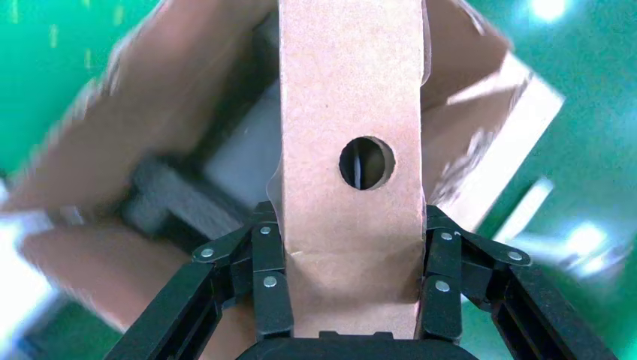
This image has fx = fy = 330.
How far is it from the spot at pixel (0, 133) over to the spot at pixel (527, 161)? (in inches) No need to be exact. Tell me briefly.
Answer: Roughly 32 inches.
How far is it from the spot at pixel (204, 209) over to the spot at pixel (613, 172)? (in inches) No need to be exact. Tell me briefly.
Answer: Roughly 26 inches.
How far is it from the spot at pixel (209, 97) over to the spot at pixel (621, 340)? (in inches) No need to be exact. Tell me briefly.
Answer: Roughly 32 inches.
